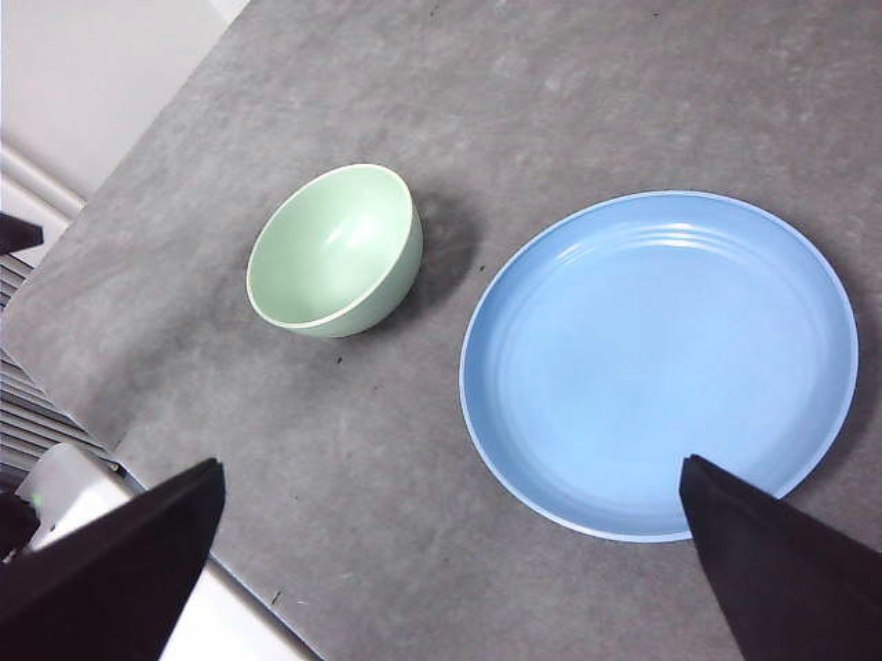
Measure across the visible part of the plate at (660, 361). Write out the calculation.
Actual size ~ 19.4 cm
Edge pixels: (476, 446), (840, 282)
Apparent size = sqrt((840 - 476)**2 + (446 - 282)**2) = 399 px
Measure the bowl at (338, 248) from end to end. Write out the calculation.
Actual size ~ 13.0 cm
Edge pixels: (272, 322), (407, 187)
Apparent size = sqrt((407 - 272)**2 + (322 - 187)**2) = 191 px
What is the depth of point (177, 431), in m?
0.478
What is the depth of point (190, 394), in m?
0.491
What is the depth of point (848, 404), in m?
0.270
